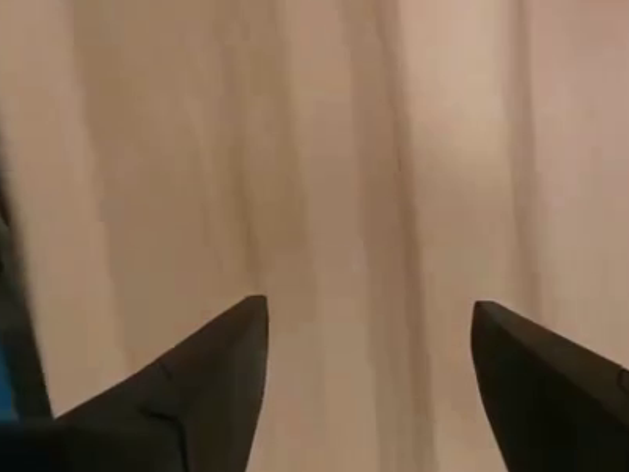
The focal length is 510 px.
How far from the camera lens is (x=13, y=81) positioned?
0.236 m

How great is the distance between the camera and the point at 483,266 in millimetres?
208

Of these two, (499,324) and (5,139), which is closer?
(499,324)

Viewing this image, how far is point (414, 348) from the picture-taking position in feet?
0.714

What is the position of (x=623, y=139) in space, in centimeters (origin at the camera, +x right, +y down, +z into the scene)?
(12.0, -3.7, 19.3)

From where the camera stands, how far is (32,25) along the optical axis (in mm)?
230

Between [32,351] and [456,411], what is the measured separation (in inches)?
7.98

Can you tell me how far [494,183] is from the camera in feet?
0.667

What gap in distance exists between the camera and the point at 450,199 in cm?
20.7

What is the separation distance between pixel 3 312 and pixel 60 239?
40 millimetres

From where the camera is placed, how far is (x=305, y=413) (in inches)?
9.07

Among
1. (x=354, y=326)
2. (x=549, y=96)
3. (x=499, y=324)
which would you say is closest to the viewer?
(x=499, y=324)

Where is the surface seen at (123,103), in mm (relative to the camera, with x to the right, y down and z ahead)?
(-84, -59, 227)

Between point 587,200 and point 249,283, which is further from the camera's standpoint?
point 249,283

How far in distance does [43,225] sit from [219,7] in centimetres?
12.9

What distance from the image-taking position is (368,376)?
22.3 cm

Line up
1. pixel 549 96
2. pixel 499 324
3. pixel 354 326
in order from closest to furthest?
1. pixel 499 324
2. pixel 549 96
3. pixel 354 326

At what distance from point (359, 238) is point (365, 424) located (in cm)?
8.3

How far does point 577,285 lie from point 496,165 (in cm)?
5.9

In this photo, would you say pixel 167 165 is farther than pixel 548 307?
Yes

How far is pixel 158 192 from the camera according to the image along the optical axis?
0.230 metres

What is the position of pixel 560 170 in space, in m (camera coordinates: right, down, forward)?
(0.097, -0.026, 0.198)

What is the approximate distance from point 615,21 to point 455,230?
99mm
